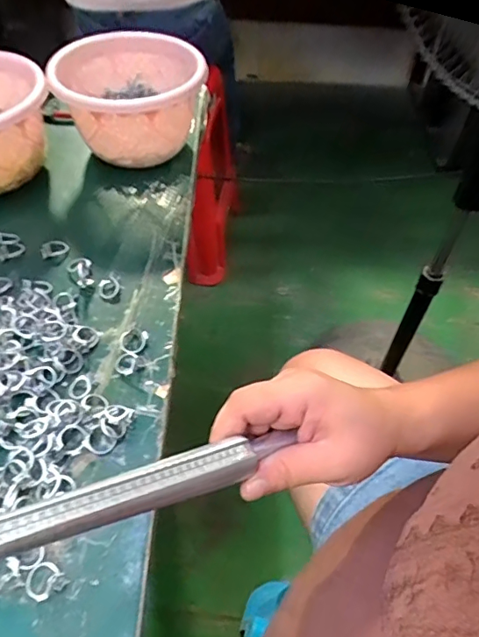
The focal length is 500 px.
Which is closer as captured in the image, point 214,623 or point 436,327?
point 214,623

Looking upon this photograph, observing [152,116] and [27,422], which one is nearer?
[27,422]

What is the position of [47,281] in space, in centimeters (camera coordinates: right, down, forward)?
(-16.1, -3.1, 41.8)

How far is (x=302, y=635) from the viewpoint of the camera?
30.9 cm

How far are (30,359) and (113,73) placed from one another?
0.335 meters

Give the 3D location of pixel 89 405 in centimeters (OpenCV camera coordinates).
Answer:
(-10.4, 6.0, 34.4)

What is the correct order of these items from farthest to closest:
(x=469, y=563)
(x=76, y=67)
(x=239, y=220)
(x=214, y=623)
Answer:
(x=239, y=220) > (x=214, y=623) > (x=76, y=67) > (x=469, y=563)

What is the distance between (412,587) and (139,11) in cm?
111.3

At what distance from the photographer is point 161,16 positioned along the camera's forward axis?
1.006 m

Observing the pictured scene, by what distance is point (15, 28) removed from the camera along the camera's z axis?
5.483ft

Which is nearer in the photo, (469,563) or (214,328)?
(469,563)

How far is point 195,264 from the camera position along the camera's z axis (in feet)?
4.555

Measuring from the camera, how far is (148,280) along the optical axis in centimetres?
42.0

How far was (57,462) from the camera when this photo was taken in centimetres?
32.1

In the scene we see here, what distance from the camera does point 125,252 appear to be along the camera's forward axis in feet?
1.436

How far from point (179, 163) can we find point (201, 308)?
0.782 meters

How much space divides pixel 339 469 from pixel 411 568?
0.063 m

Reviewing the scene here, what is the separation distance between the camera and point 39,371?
358mm

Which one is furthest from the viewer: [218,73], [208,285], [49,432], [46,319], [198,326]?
[208,285]

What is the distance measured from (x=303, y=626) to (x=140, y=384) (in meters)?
0.191

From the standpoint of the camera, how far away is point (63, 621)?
268 millimetres

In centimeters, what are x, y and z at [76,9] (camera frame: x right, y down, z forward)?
(-34.3, -65.3, 105.0)

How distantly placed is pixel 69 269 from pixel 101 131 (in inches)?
5.48
